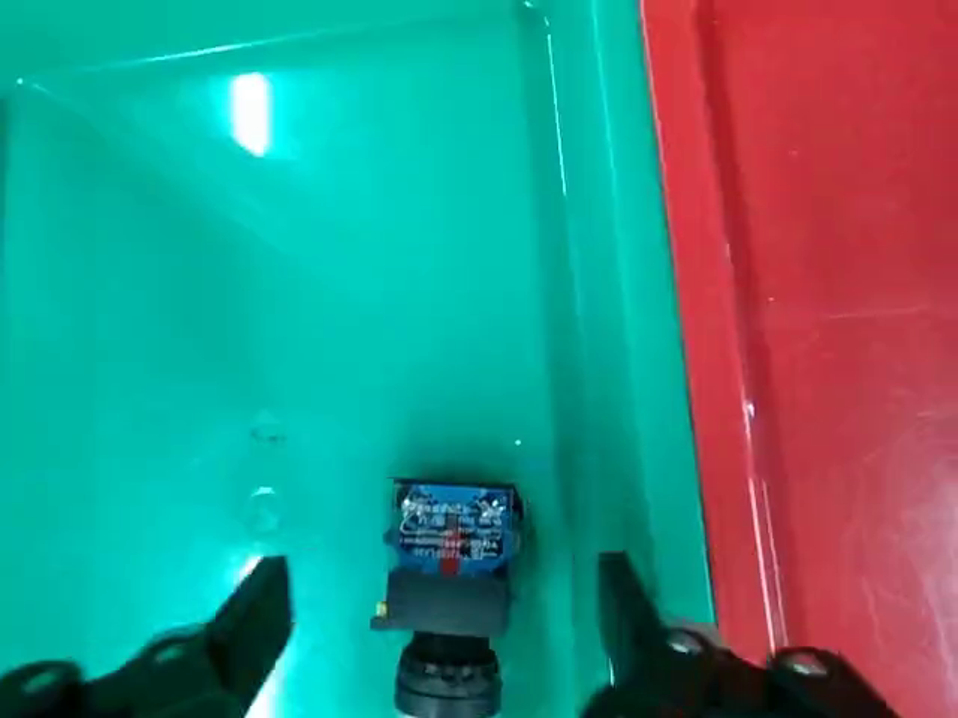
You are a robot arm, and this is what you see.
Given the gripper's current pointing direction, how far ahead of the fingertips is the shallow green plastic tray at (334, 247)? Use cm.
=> approximately 5.6 cm
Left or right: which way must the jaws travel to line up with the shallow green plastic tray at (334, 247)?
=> left
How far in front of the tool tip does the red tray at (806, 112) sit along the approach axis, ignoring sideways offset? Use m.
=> approximately 0.049 m
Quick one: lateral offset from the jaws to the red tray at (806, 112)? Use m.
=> 0.115 m right
